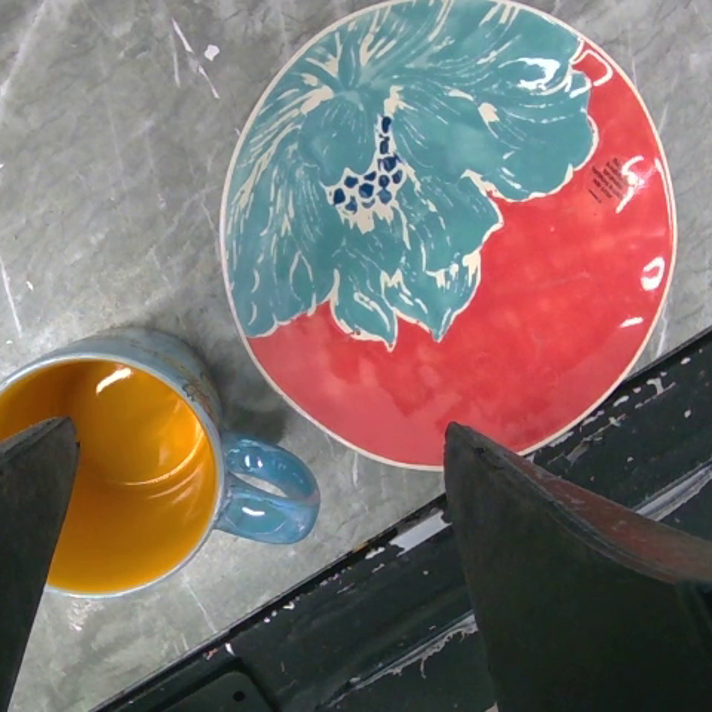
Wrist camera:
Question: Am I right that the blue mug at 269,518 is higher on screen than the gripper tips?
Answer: no

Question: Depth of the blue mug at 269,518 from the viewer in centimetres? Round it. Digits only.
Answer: 23

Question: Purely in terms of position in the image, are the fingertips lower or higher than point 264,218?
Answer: lower

